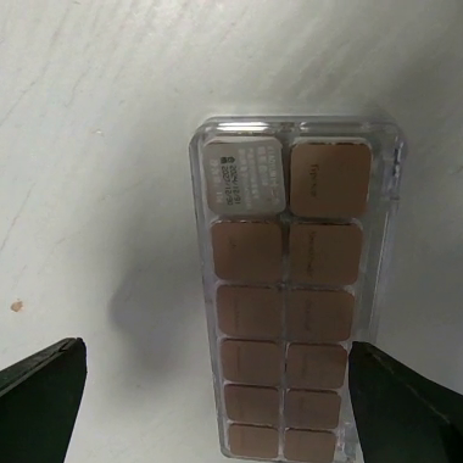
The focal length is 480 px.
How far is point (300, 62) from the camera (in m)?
0.112
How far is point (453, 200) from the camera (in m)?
0.126
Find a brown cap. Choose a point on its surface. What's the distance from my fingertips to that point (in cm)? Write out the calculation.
Where the fingertips would meet: pixel (214, 351), depth ~ 14.9 cm
Brown cap: pixel (329, 173), depth ~ 11.3 cm
Forward = object depth - fingertip depth = 11.3 - 14.9 = -3.6 cm
Right of the fingertips ~ 2.8 cm
Down from the fingertips ~ -4.6 cm
Straight-line distance = sqrt(forward**2 + right**2 + down**2) = sqrt((-3.6)**2 + 2.8**2 + (-4.6)**2) = 6.5 cm
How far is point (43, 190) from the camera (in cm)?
14.2
